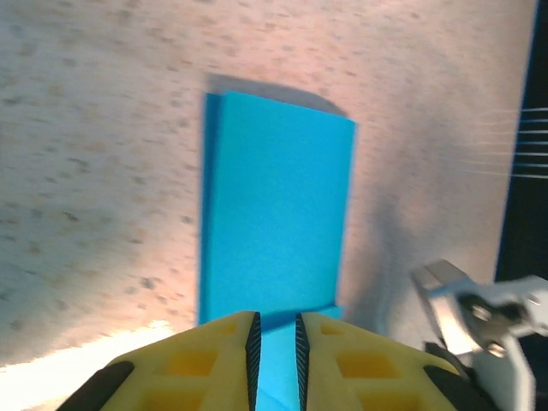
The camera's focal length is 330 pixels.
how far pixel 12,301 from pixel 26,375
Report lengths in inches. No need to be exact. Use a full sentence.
As the crow flies, pixel 12,301 to pixel 26,375 is 1 in.
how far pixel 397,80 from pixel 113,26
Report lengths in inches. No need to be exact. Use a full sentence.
As the crow flies, pixel 397,80 to pixel 113,26 is 7 in.
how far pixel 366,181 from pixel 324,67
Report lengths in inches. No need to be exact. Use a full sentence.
As the crow flies, pixel 366,181 to pixel 324,67 is 3 in.
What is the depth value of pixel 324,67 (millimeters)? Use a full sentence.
Pixel 324,67 is at a depth of 170 mm.
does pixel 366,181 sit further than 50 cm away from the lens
No.
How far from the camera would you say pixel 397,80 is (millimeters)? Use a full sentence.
In camera coordinates, pixel 397,80 has a depth of 226 mm.
